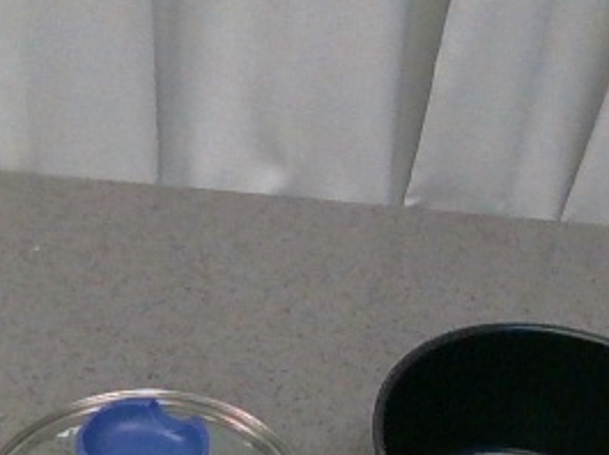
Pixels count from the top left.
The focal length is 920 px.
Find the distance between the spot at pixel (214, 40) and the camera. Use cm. 68 cm
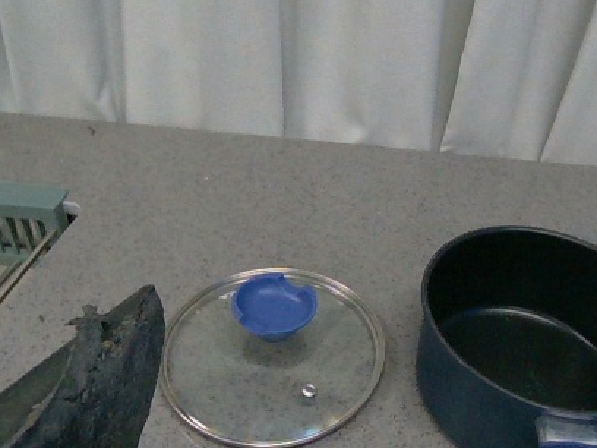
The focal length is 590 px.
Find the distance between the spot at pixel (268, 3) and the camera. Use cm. 64 cm
